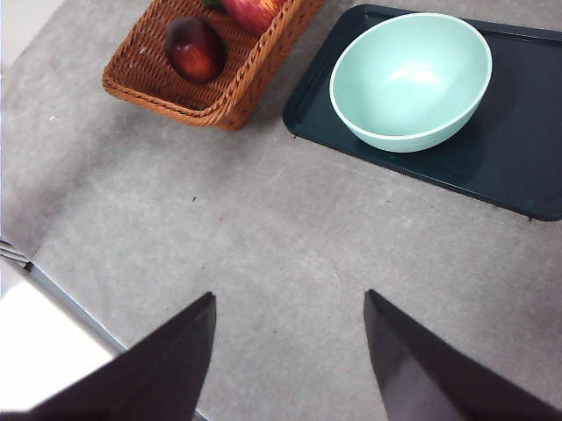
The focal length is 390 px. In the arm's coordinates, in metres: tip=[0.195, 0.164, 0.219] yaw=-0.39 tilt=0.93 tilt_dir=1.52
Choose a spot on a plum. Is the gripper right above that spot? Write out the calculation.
Plum: at (195, 48)
Where the gripper would land: (397, 370)
Offset right in the image ≈ -0.155 m
Offset up in the image ≈ 0.307 m
Image right, in the arm's axes = (cos(yaw), sin(yaw)) = (cos(-0.39), sin(-0.39)) = (0.925, -0.380)
Image up, in the arm's axes = (-sin(yaw), cos(yaw)) = (0.380, 0.925)
Move = offset right × image right + offset up × image up = -0.155 × (0.925, -0.380) + 0.307 × (0.380, 0.925) = (-0.027, 0.343) m
New position = tip + move = (0.195, 0.164) + (-0.027, 0.343) = (0.168, 0.507) m
Length of the move = √((-0.027)² + 0.343²) = 0.344 m
Lined up (within 0.02 m)? 0.344 ≥ 0.02, so no
